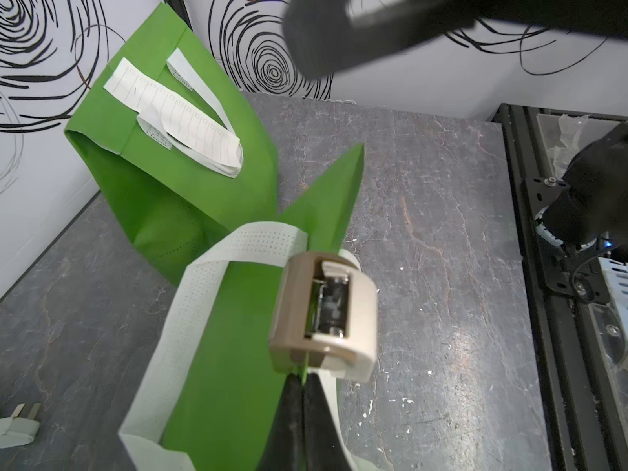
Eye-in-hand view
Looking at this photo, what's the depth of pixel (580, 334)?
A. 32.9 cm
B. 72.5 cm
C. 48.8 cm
A. 32.9 cm
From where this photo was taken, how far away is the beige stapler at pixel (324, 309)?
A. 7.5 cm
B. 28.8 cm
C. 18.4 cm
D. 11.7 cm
A. 7.5 cm
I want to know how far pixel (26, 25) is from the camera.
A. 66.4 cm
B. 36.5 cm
B. 36.5 cm
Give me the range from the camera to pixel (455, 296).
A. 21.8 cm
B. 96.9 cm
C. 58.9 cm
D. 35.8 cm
D. 35.8 cm
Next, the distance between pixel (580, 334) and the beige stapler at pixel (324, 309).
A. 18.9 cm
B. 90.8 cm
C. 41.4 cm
C. 41.4 cm
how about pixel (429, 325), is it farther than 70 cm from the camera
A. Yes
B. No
B. No
